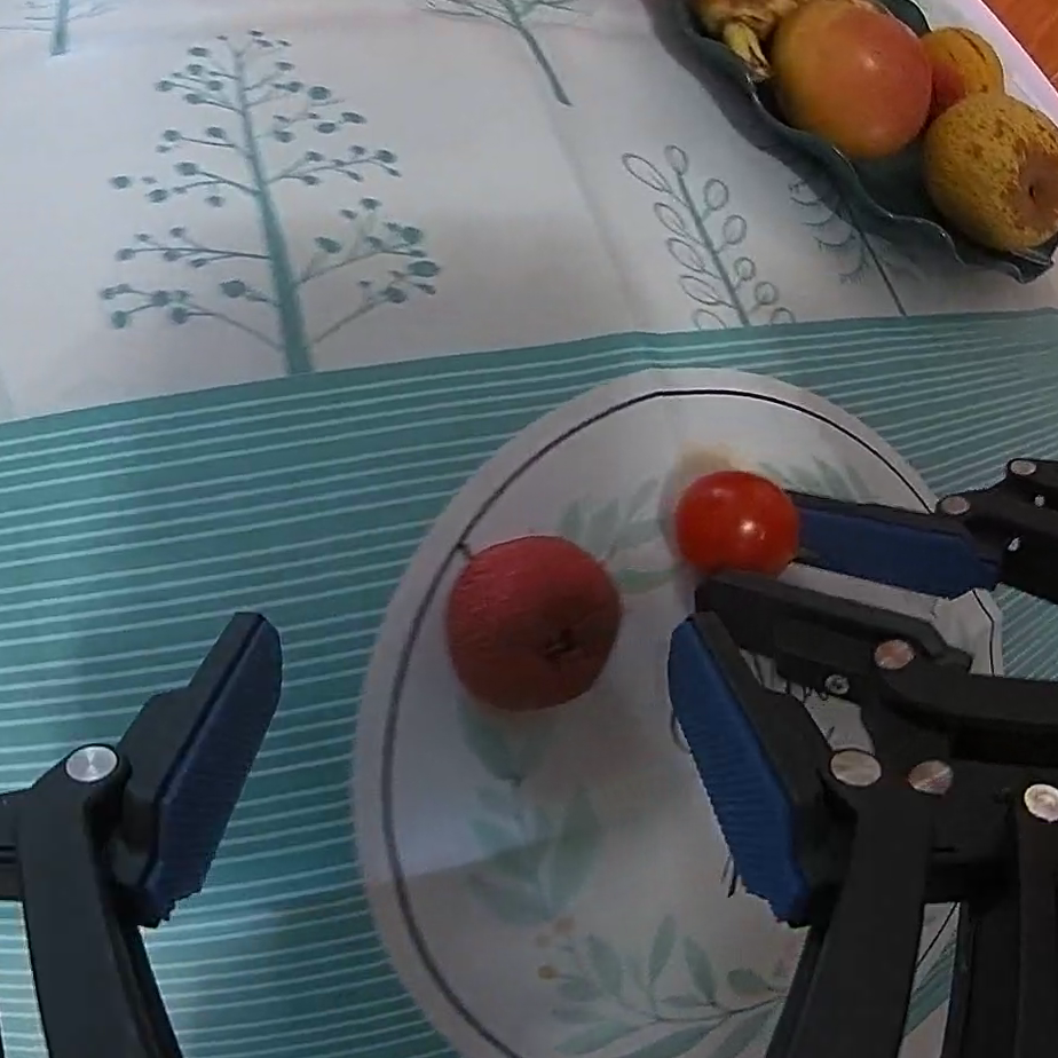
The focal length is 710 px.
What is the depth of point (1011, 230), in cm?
20.5
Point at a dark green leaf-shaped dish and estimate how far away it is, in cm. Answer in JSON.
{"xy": [887, 199], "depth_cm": 21.8}
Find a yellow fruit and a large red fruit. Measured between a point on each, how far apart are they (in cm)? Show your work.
Yellow fruit: at (996, 158), depth: about 19.2 cm
Large red fruit: at (531, 613), depth: about 11.9 cm
Offset in the image plane: about 23.1 cm
Depth offset = 19.2 - 11.9 = 7.3 cm
Total distance = sqrt(offset in the image plane^2 + depth offset^2) = sqrt(23.1^2 + 7.3^2) = 24.2 cm
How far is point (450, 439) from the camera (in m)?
0.157
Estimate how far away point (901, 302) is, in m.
0.217
